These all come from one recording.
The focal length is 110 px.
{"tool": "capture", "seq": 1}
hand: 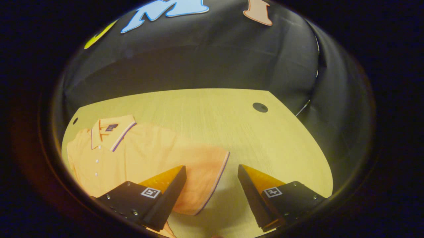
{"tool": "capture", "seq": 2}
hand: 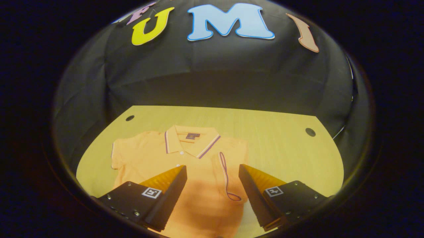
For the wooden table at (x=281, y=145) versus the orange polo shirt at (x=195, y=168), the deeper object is the wooden table.
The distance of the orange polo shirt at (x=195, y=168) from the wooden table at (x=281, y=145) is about 24.5 cm.
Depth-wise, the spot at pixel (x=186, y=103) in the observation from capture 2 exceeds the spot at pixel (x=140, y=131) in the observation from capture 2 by 14.7 cm.
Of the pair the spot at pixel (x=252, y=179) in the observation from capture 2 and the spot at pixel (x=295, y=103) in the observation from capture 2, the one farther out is the spot at pixel (x=295, y=103) in the observation from capture 2.
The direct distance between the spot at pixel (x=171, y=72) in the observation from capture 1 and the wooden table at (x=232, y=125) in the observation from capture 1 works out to 29.1 cm.
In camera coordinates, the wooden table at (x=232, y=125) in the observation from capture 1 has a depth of 22.4 cm.
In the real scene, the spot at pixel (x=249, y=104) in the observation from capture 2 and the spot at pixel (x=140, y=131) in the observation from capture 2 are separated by 46.5 cm, point to point.
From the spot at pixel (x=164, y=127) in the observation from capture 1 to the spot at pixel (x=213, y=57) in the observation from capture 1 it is 29.9 cm.
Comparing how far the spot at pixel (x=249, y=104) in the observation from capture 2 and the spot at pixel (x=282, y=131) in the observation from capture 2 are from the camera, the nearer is the spot at pixel (x=282, y=131) in the observation from capture 2.
